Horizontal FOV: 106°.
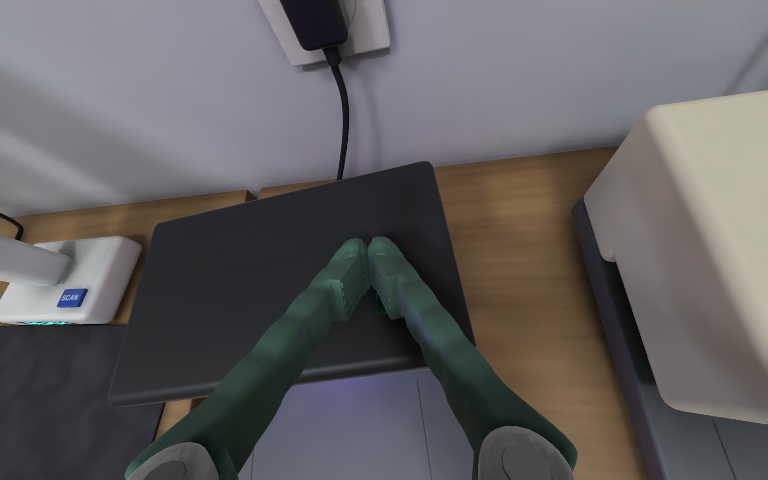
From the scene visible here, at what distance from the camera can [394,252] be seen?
6.15 inches

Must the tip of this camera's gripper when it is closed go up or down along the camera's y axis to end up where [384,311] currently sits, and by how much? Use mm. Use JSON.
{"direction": "down", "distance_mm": 29}

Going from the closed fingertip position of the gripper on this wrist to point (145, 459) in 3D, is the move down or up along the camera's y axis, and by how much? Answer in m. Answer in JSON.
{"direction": "down", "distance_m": 0.039}

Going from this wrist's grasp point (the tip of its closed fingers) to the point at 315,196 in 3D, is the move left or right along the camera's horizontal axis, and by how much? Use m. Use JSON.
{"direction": "left", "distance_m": 0.045}

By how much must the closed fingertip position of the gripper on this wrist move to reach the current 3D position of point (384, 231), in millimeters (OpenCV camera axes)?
(9, -19, 25)

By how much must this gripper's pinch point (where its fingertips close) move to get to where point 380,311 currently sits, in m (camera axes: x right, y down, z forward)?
(0.006, 0.029, -0.006)

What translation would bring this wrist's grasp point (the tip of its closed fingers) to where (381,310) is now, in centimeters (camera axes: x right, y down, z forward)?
(0.7, 2.9, -0.6)

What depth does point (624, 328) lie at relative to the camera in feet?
0.73

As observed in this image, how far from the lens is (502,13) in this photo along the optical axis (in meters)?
0.21

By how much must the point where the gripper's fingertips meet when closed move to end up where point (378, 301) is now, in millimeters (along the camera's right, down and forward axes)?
(5, 24, -2)

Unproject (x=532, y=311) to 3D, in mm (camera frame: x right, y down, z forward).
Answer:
(139, 67, 270)

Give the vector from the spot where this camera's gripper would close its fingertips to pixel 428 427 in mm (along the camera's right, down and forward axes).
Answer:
(45, 141, 60)

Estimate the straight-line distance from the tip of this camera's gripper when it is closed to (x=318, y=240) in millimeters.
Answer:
53

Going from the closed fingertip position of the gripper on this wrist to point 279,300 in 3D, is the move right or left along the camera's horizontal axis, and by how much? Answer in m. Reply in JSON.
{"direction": "left", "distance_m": 0.062}

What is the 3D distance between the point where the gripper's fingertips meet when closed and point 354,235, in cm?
3.5

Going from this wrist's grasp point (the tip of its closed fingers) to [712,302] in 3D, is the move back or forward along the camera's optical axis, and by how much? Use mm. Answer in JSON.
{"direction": "back", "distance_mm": 32}

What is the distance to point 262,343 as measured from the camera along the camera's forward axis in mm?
102
